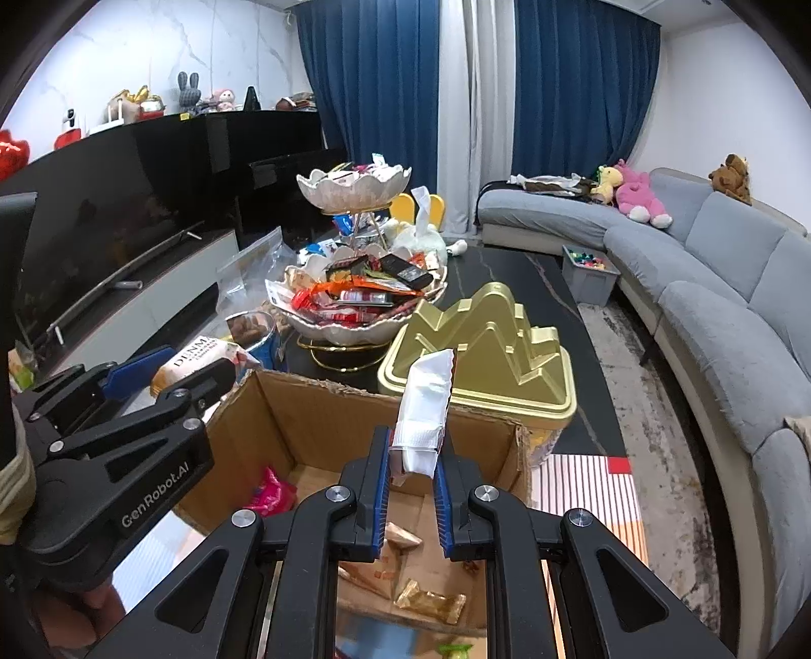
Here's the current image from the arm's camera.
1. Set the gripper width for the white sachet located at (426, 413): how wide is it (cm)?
1.6 cm or so.
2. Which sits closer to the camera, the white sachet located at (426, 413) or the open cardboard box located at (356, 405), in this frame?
The white sachet is the nearer one.
